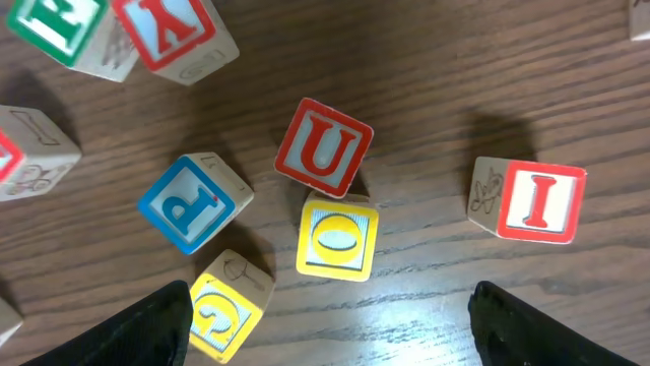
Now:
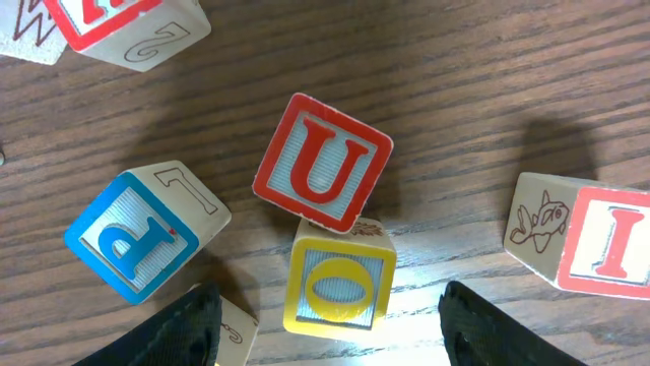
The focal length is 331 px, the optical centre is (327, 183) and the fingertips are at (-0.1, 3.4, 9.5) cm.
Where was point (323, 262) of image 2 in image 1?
[325, 219]
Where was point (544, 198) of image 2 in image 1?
[490, 173]
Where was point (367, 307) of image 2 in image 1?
[358, 254]
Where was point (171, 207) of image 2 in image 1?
[214, 180]
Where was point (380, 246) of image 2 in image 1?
[367, 207]
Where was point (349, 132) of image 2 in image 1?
[342, 124]
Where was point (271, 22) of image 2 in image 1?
[283, 48]
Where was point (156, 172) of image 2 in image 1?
[202, 157]
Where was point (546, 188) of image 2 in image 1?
[491, 165]
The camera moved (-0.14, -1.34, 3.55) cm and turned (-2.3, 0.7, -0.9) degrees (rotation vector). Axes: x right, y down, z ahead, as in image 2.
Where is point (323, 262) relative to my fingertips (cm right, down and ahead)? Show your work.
In image 1: (325, 219)
Lens distortion: small
Corrected for the turn = (325, 219) rotated by (2.3, -0.7, 0.9) degrees = (321, 206)
Shift in y = 206 - 262 = -56 px
Pixels from centre = 206 - 183 = 23 px
Depth = (focal length · move down - pixels from centre · move ahead) / shift = (331 · (-1.34) - 23 · 3.55) / (-56) = (-443.54 - 81.65) / (-56) = -525.19 / (-56) = 9.4 cm
Right of the camera = (x - centre x) · depth / focal length = (323 - 327) · 9.4 / 331 = -0.1 cm
Down from the camera = (y - centre y) · depth / focal length = (262 - 183) · 9.4 / 331 = 2.2 cm
Offset = (right, down, depth) - fingertips = (-0.1, 2.2, 9.4) - (-0.1, 3.4, 9.5) = (0.0, -1.2, -0.1) cm
Between the fingers? maybe
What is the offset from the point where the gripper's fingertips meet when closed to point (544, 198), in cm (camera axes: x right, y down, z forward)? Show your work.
In image 1: (490, 173)
Lens distortion: small
Corrected for the turn = (490, 173) rotated by (2.3, -0.7, 0.9) degrees = (486, 162)
Shift in x = 486 - 544 = -58 px
Pixels from centre = 486 - 327 = 159 px
Depth = (focal length · move right - pixels from centre · move ahead) / shift = (331 · (-0.14) - 159 · 3.55) / (-58) = (-46.34 - 564.45) / (-58) = -610.79 / (-58) = 10.5 cm
Right of the camera = (x - centre x) · depth / focal length = (544 - 327) · 10.5 / 331 = 6.9 cm
Down from the camera = (y - centre y) · depth / focal length = (198 - 183) · 10.5 / 331 = 0.5 cm
Offset = (right, down, depth) - fingertips = (6.9, 0.5, 10.5) - (-0.1, 3.4, 9.5) = (7.0, -2.9, 1.0) cm
Between the fingers? no
